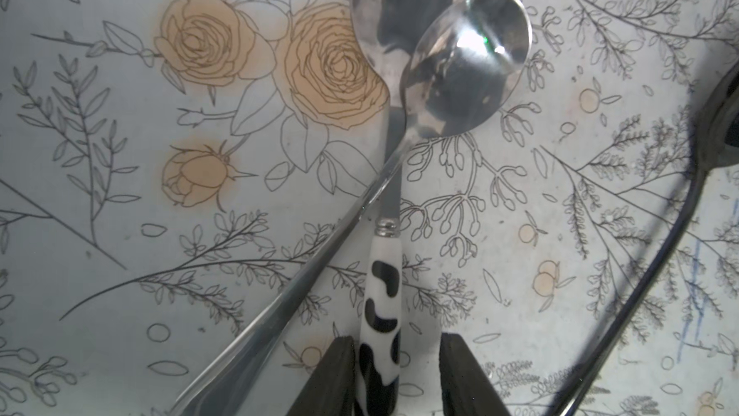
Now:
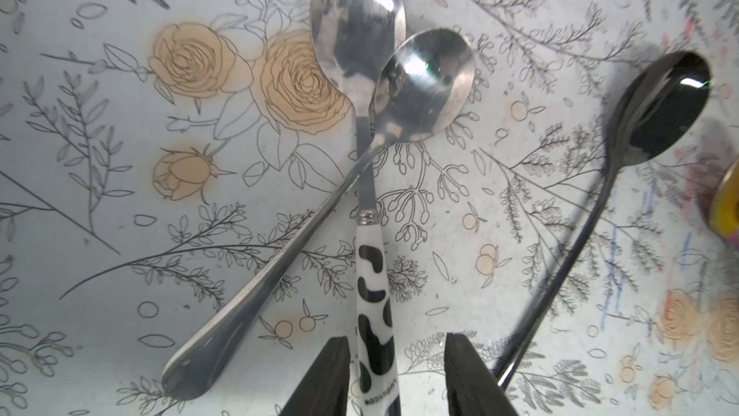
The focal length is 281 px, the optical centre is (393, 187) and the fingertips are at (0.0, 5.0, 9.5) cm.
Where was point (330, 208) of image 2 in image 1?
[355, 217]
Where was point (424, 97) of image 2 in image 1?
[466, 79]
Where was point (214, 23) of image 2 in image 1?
out of view
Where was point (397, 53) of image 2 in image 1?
[437, 23]
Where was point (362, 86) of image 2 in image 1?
[399, 67]
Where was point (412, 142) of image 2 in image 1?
[458, 138]
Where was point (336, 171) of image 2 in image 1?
[372, 173]
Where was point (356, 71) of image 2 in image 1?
[396, 49]
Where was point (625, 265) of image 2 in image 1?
[709, 286]
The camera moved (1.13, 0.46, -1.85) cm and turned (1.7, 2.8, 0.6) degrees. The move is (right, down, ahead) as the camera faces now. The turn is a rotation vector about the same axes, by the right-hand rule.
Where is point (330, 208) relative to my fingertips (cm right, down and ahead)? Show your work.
Same point in image 1: (355, 217)
Lens distortion: small
With the camera's turn undone = (355, 217) rotated by (-1.7, -2.8, -0.6) degrees = (341, 226)
Shift in y = 226 - 208 = 18 px
Pixels from centre = 226 - 187 = 39 px
Depth = (focal length * move down - pixels from centre * move ahead) / shift = (281 * 0.46 - 39 * (-1.85)) / 18 = (129.26 - (-72.15)) / 18 = 201.41 / 18 = 11.2 cm
Right of the camera = (x - centre x) * depth / focal length = (330 - 393) * 11.2 / 281 = -2.5 cm
Down from the camera = (y - centre y) * depth / focal length = (208 - 187) * 11.2 / 281 = 0.8 cm
From the fingertips = (right, down, depth) - fingertips = (-2.5, 0.8, 11.2) - (0.0, 5.0, 9.5) = (-2.5, -4.2, 1.7) cm
Would closing now pinch that exact spot? no
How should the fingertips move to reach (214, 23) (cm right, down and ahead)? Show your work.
Same point in image 1: out of view, so can't triangulate
Depth: about 10.6 cm
Right of the camera: about -6.8 cm
Down from the camera: about -5.8 cm
From the fingertips = (right, down, depth) - fingertips = (-6.8, -5.8, 10.6) - (0.0, 5.0, 9.5) = (-6.8, -10.8, 1.1) cm
Would closing now pinch that exact spot? no
